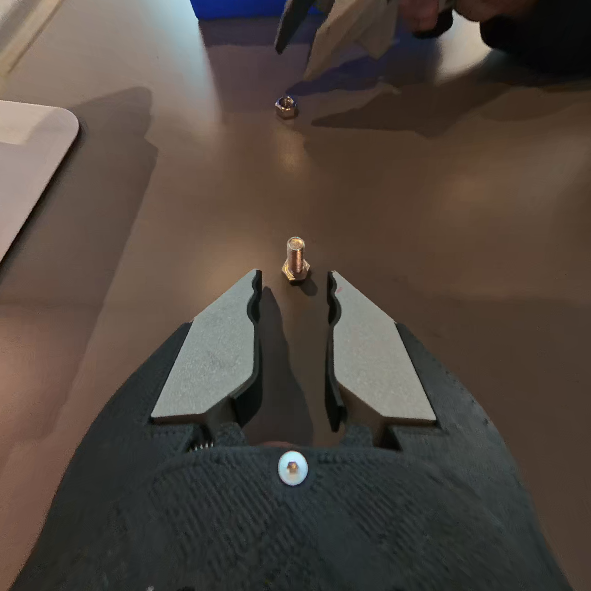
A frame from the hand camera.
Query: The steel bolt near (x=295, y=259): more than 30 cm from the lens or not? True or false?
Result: false
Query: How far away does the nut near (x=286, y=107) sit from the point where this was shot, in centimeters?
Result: 21.6 cm
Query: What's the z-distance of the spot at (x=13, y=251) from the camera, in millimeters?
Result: 176 mm
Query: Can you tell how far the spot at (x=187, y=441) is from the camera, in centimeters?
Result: 5.8 cm
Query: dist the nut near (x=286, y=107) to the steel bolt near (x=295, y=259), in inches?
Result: 6.3 in
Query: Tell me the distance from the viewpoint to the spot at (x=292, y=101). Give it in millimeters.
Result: 212 mm
